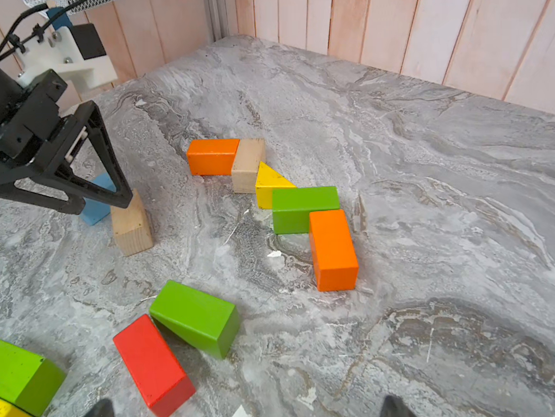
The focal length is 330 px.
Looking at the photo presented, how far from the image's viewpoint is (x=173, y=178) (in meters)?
0.390

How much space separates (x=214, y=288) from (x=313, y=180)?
6.38 inches

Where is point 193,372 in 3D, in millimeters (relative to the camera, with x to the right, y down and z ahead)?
(-62, 112, 227)

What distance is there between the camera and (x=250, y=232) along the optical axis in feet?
1.055

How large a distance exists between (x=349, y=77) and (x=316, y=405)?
473 mm

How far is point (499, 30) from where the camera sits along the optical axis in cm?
44.7

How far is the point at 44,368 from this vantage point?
0.682 feet

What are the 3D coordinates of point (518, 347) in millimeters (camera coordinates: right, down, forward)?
(163, 89, 233)

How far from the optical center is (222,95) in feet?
1.760

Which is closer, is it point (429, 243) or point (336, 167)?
point (429, 243)

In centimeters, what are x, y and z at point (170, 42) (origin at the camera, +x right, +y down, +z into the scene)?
(-22.4, -31.9, 68.2)

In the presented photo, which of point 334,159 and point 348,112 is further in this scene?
point 348,112

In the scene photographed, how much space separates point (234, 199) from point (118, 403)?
0.207 m

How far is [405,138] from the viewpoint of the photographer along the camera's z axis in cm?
41.5

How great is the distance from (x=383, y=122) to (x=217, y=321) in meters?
0.337

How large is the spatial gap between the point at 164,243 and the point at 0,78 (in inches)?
6.78

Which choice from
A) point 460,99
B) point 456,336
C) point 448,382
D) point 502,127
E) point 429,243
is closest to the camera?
point 448,382

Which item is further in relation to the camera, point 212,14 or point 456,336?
point 212,14

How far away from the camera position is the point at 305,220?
0.305 metres

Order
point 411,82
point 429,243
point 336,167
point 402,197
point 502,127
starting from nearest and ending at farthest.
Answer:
point 429,243
point 402,197
point 336,167
point 502,127
point 411,82

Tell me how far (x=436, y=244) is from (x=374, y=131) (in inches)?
7.08

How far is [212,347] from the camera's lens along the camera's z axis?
0.729ft

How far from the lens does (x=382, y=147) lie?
0.408m
